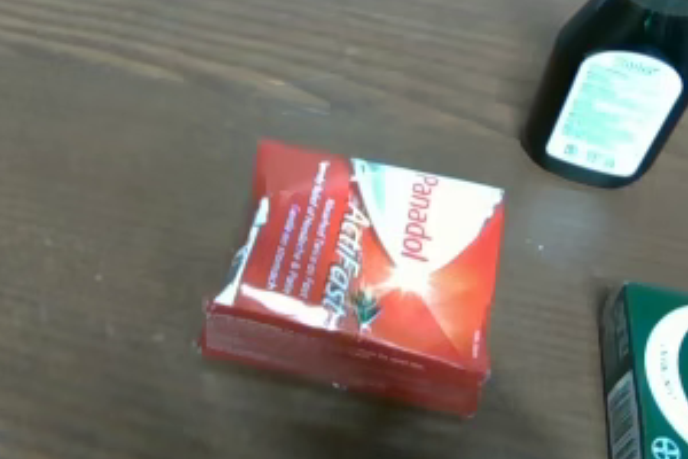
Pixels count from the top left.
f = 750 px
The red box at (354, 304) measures 7.5 cm across.
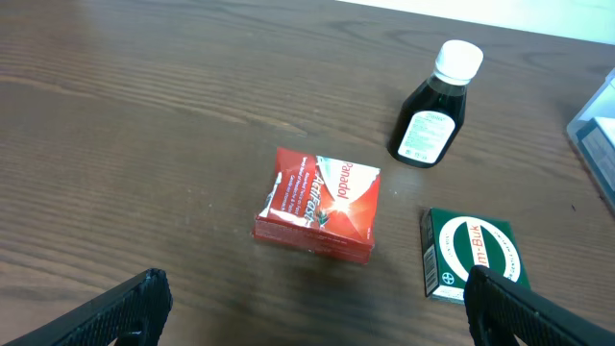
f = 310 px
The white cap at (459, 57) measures 3.0 cm across.
